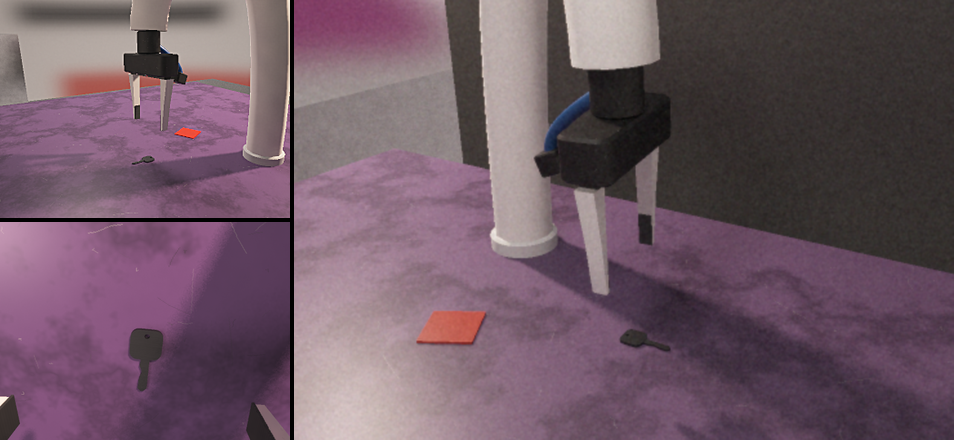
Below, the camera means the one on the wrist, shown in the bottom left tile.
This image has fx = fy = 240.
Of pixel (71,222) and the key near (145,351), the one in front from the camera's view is pixel (71,222).
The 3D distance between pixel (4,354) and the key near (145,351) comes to 11.0 centimetres.
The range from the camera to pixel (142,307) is 18.0 centimetres.
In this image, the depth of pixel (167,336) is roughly 18.8 centimetres.
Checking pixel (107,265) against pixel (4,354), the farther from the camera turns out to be pixel (4,354).
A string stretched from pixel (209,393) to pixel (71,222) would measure 16.7 centimetres.
